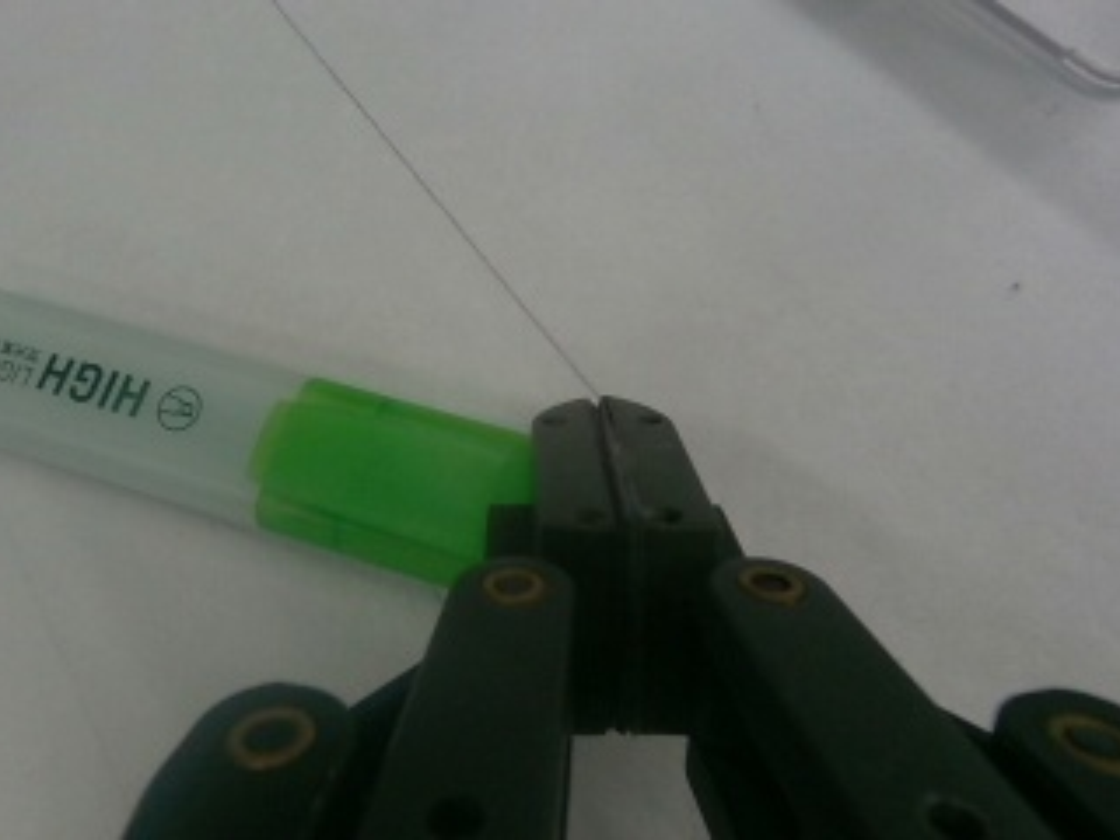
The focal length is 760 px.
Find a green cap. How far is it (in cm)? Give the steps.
Position in the image: (383, 474)
Edges: (366, 556), (413, 406)
Size in pixels = √((413 - 366)² + (556 - 406)²) = 157 px
Physical size ≈ 2.2 cm
Depth = focal length × physical size / size in pixels = 760 × 2.2 / 157 = 10.6 cm
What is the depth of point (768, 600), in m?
0.07
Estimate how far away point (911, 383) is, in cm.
11.4
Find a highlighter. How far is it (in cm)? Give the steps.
Position in the image: (309, 460)
Edges: (168, 499), (211, 351)
Size in pixels = √((211 - 168)² + (499 - 351)²) = 154 px
Physical size ≈ 2.3 cm
Depth = focal length × physical size / size in pixels = 760 × 2.3 / 154 = 11.4 cm
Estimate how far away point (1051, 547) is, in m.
0.10
